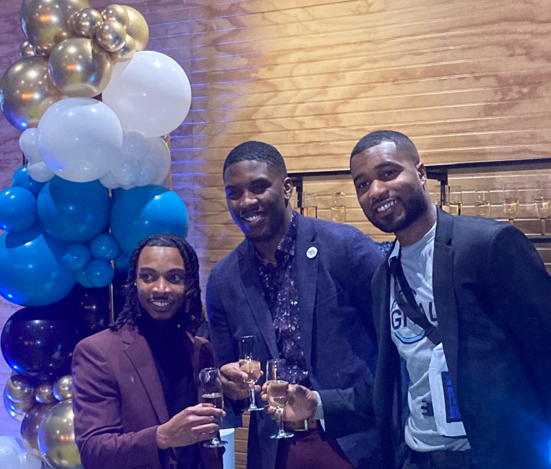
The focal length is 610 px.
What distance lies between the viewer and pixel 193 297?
8.13 feet

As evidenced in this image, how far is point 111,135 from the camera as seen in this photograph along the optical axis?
285cm

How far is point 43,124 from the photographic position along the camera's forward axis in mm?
2791

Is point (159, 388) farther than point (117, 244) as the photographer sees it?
No

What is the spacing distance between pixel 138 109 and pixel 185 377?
1.38 metres

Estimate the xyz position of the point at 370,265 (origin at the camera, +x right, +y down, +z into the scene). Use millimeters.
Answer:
(390, 127, 2477)

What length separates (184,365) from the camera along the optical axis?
2410 millimetres

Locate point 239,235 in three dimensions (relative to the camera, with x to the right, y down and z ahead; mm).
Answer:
(-269, 5, 4508)

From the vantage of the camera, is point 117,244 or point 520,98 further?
point 520,98

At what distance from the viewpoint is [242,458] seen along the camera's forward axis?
428cm

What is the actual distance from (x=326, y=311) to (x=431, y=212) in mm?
613

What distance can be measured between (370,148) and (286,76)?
234 cm

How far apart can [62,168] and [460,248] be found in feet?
6.00

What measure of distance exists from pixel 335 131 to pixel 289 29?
80 centimetres

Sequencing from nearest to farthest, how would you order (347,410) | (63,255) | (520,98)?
1. (347,410)
2. (63,255)
3. (520,98)

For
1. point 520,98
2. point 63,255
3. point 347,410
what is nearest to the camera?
point 347,410

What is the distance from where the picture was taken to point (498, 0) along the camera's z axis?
3.76 metres

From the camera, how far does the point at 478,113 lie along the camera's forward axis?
384cm

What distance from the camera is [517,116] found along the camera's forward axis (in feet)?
12.3

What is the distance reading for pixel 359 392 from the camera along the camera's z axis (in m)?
2.35

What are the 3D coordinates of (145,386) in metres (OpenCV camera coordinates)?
(-0.49, 0.58, 2.30)

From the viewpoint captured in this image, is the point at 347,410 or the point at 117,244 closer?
the point at 347,410

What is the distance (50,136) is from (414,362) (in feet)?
6.17
